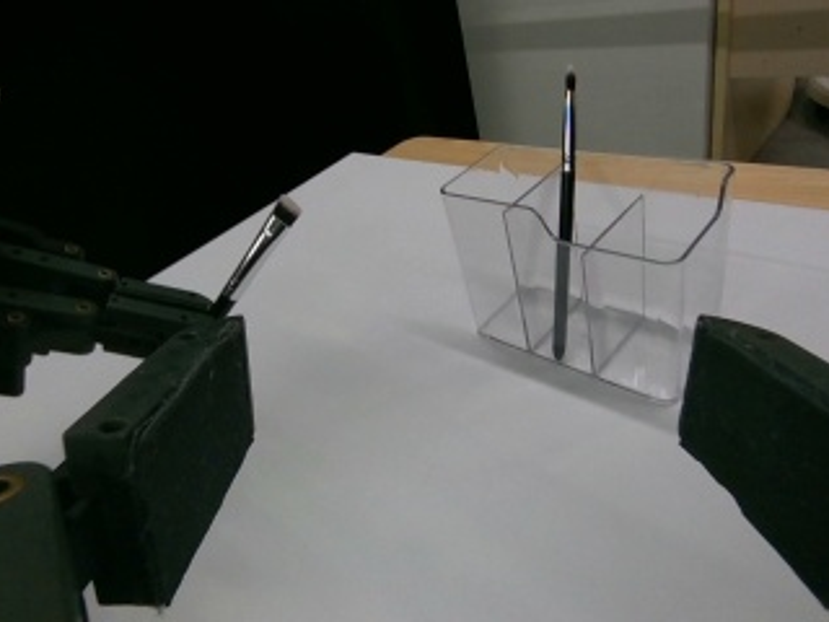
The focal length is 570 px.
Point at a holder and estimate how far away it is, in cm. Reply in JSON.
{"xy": [651, 218], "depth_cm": 28.6}
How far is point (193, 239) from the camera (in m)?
1.39
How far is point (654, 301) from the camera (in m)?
0.24
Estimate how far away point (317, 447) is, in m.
0.32
